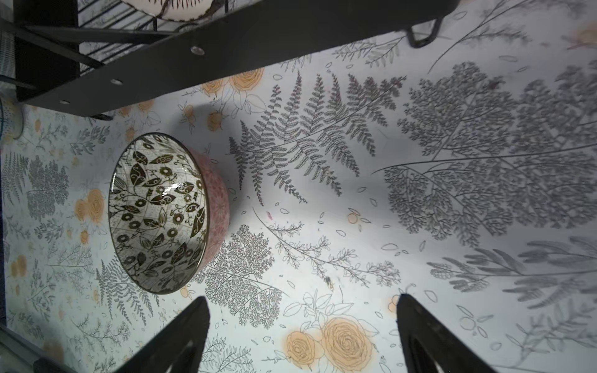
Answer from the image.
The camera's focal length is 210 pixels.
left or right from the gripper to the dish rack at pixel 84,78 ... left
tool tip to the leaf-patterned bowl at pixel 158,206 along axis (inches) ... 4.5
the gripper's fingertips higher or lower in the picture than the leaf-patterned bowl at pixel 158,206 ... lower
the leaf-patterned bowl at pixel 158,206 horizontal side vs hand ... left
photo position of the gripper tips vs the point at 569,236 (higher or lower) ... lower
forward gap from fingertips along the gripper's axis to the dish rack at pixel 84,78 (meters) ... 0.125
